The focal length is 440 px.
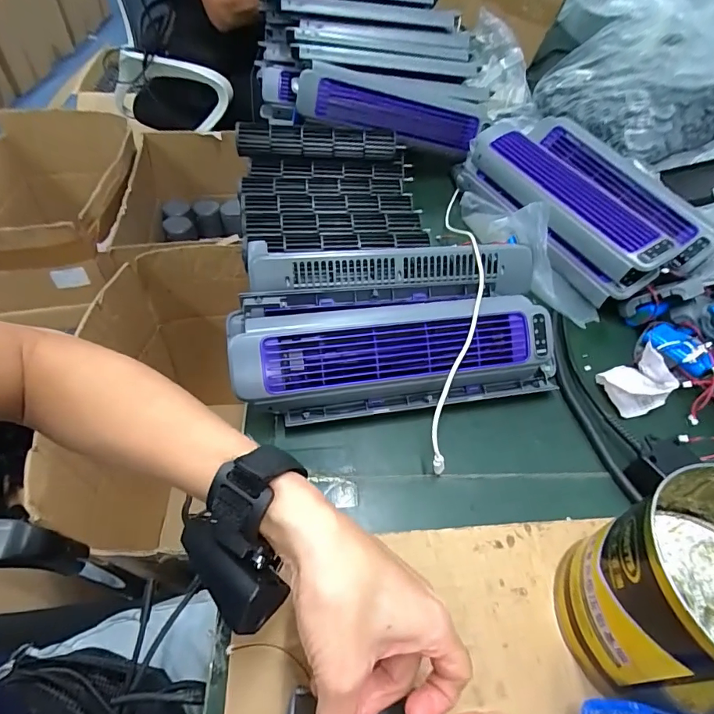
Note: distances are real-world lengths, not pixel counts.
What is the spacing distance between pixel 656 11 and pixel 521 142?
23.9 centimetres

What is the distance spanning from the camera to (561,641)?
1.008ft

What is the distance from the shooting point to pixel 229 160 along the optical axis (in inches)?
42.46

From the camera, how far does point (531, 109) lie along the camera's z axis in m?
0.720

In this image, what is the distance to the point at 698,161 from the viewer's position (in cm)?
64.1

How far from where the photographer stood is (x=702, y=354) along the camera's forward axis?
1.473 feet

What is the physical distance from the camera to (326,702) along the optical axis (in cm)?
20.3

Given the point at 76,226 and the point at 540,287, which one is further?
the point at 76,226

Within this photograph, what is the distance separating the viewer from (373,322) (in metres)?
0.397

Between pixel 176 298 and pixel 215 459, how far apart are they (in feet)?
2.415

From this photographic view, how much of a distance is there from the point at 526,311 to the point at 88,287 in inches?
35.55

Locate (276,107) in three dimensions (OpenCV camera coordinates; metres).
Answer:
(-0.126, -0.388, 0.687)

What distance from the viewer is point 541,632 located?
0.310 meters

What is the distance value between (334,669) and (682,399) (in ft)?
1.423

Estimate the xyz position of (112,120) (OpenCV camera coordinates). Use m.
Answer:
(-0.559, -0.541, 1.011)

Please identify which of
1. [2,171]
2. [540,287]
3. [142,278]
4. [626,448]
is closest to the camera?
[626,448]

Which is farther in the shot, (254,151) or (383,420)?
(254,151)

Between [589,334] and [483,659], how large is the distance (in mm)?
356

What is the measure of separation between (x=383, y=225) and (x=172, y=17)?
36.35 inches

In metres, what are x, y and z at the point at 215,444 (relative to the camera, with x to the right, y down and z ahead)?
(-0.079, 0.049, 0.248)

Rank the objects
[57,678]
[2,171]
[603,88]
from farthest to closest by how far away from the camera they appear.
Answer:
[2,171] > [603,88] > [57,678]

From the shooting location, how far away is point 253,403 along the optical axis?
37.4 centimetres

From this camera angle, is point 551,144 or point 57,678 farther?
point 551,144
